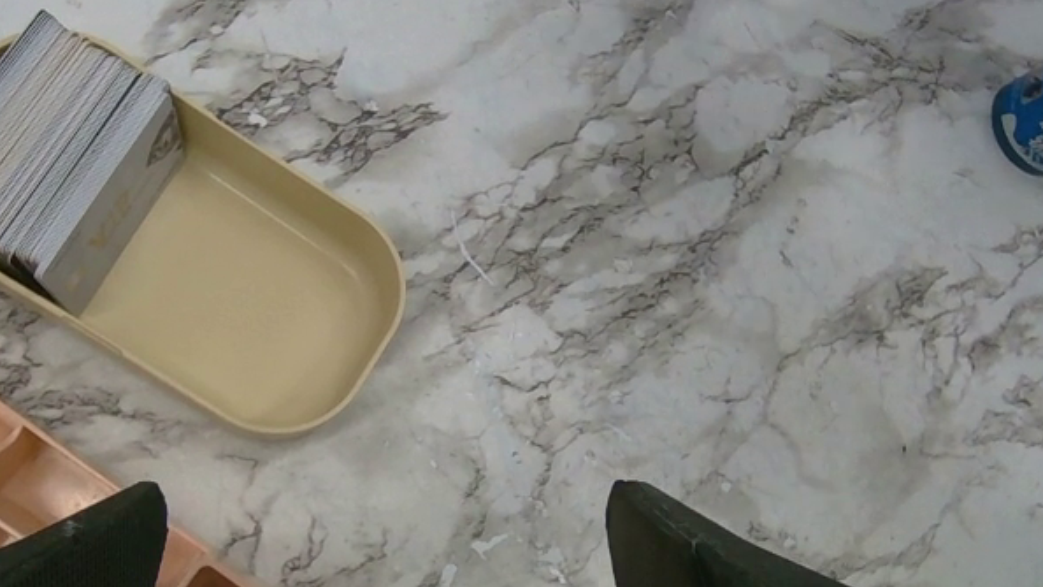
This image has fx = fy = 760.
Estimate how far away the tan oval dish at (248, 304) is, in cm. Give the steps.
Real size ≈ 10.4 cm
Opposite edges: (104, 345), (240, 136)
Size in the image = √((240 - 104)² + (345 - 136)²) = 249 px
Depth = focal length · real size / size in the image = 760 · 10.4 / 249 = 31.7 cm
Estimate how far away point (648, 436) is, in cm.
37.7
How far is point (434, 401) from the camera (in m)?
0.35
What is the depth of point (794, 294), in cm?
41.1
